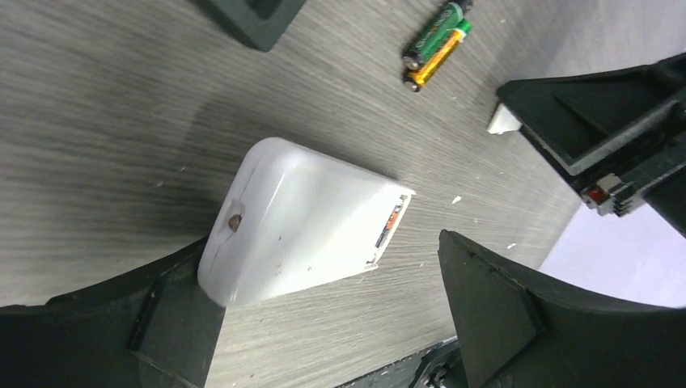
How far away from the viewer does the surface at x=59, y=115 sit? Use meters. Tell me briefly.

It's about 0.093 m away.

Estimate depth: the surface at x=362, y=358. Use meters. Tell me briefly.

Roughly 0.313 m from the viewpoint.

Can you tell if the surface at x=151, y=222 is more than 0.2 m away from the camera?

No.

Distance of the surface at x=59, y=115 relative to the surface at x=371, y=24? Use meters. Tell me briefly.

Somewhere around 0.115 m.

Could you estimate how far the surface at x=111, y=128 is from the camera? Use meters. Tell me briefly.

Roughly 0.102 m.

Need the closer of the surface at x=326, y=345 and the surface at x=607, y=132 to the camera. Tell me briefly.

The surface at x=607, y=132 is closer.

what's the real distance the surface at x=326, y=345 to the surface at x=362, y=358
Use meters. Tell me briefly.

It comes to 0.075 m.

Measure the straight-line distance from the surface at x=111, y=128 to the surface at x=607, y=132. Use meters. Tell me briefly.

About 0.231 m.

